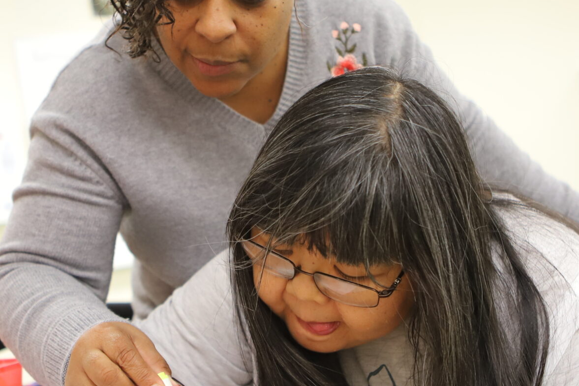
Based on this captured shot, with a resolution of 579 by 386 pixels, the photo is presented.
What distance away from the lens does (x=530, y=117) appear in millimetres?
5382

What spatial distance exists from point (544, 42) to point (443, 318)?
200 inches

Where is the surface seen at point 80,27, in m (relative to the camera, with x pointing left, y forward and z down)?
(0.98, 3.90, -0.78)

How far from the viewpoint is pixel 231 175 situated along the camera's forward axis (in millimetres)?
1268

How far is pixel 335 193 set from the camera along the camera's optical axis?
79 cm

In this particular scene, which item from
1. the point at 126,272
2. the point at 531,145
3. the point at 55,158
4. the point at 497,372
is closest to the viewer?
the point at 497,372

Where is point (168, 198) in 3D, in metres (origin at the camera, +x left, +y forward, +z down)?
(0.18, 1.25, 0.01)

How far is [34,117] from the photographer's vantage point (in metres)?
1.25

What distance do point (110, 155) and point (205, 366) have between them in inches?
13.9

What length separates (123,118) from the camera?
48.0 inches

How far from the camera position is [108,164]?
1.20 meters

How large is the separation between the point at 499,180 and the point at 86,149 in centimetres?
63

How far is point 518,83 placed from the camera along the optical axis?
5.38m

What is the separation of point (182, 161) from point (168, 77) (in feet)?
0.42

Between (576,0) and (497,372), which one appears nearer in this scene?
(497,372)

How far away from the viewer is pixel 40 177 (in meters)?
1.18

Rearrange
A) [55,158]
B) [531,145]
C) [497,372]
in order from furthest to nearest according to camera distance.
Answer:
[531,145]
[55,158]
[497,372]

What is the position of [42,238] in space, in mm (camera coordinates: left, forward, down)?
(342, 1148, 63)

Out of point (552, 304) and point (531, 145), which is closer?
point (552, 304)

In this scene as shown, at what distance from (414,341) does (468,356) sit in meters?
0.06

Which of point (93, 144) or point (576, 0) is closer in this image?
point (93, 144)

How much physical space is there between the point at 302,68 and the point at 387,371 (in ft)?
1.64

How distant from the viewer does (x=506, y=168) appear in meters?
1.31
